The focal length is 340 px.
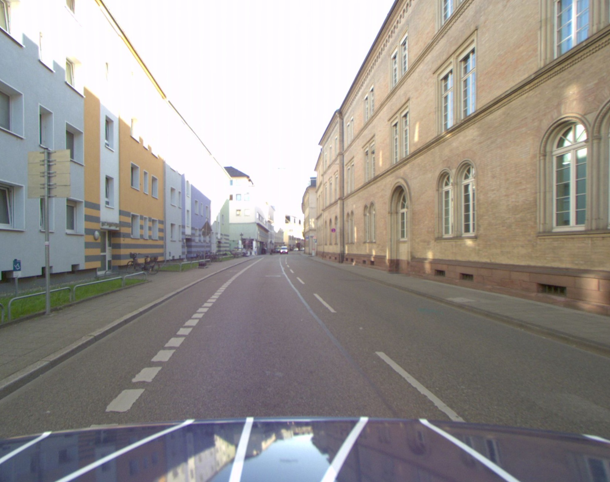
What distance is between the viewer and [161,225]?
2212 centimetres

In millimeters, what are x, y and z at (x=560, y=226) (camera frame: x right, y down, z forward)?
(6206, -338, 9647)

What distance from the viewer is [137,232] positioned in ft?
59.2

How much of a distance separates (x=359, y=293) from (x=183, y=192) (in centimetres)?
2005

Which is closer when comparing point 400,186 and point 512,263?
point 512,263

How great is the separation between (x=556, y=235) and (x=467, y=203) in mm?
4238

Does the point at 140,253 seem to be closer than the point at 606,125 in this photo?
No

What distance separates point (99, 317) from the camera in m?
7.04

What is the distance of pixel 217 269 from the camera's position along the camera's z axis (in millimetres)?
22741

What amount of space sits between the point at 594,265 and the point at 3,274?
14449 mm

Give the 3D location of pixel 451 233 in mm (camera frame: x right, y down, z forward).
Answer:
(5576, -286, 14500)

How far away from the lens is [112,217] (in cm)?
1478

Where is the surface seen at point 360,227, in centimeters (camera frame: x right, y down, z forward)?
(391, -101, 2681)

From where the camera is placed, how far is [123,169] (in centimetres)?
1601

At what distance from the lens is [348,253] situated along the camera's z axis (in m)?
30.5

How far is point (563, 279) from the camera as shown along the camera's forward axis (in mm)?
9062

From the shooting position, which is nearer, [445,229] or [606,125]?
[606,125]

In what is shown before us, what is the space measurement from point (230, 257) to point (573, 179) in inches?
1319

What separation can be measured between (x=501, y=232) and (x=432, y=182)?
4.80 meters

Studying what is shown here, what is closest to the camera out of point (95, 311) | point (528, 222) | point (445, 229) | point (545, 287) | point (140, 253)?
point (95, 311)

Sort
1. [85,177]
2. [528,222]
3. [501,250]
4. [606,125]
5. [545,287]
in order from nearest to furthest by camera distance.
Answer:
[606,125], [545,287], [528,222], [501,250], [85,177]

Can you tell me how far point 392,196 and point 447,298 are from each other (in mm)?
9698

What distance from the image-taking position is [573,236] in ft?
30.0
